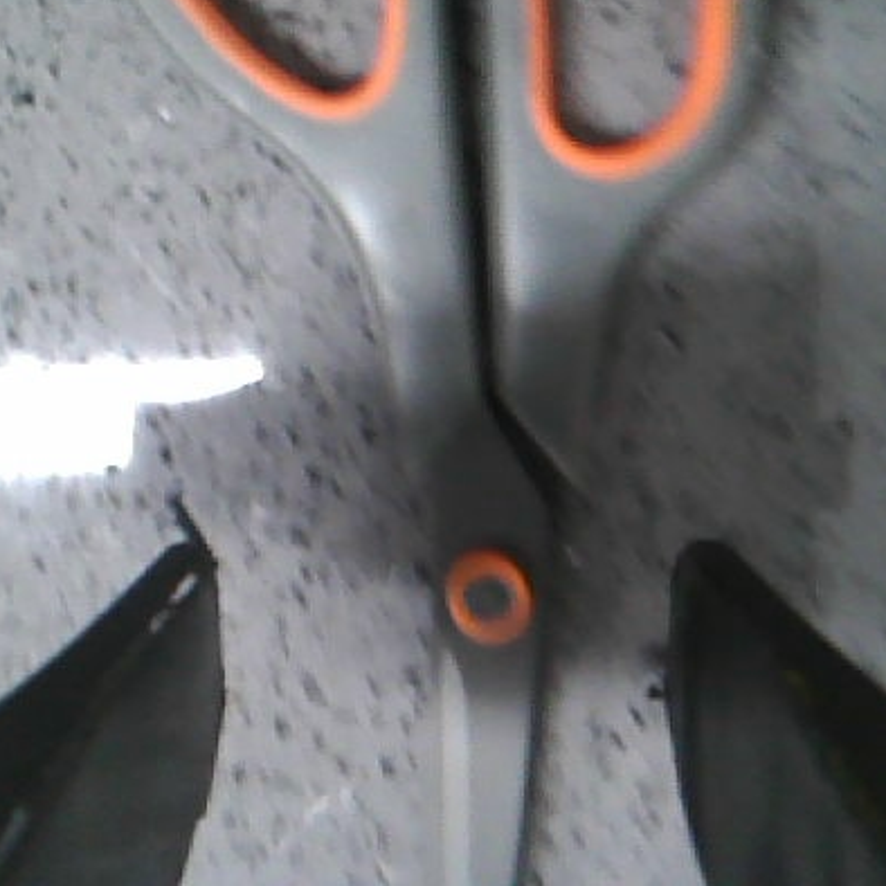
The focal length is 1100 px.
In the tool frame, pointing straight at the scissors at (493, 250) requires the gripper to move up.
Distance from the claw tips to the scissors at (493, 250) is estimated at 5 centimetres.
